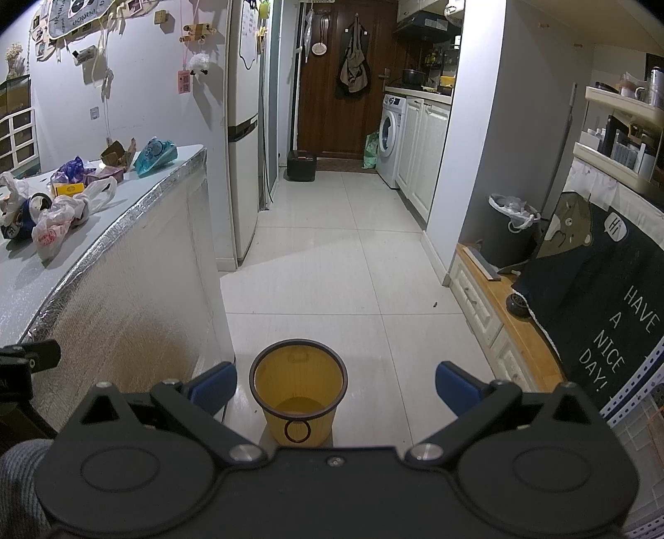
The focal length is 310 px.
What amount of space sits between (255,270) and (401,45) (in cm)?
275.6

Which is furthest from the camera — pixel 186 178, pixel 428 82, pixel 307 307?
pixel 428 82

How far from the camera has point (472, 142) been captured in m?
1.175

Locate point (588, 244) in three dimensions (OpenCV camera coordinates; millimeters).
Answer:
(737, -127, 691)

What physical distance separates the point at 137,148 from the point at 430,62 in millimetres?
2740

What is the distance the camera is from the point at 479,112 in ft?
3.547

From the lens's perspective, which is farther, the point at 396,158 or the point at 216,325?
the point at 396,158

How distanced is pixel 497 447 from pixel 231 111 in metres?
1.327

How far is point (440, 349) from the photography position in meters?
1.180

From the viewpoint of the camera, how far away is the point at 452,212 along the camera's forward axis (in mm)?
1432

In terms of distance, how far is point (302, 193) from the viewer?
92.61 inches

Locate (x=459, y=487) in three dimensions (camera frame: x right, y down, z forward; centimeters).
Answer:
(2.2, 3.6, 4.4)

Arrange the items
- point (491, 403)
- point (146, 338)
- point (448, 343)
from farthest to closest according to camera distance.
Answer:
point (448, 343), point (146, 338), point (491, 403)

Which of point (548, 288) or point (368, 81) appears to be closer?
point (548, 288)

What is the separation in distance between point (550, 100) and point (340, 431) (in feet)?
4.982

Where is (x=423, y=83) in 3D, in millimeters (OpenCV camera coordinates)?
(776, -1903, 2346)

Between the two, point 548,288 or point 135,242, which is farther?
point 548,288

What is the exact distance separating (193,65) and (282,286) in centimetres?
104.5

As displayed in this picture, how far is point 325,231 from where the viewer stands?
1.874 m

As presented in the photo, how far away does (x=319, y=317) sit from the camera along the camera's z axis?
1.277 m

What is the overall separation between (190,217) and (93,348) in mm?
378

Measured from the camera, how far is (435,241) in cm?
165.6

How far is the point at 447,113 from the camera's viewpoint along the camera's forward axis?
4.691 ft
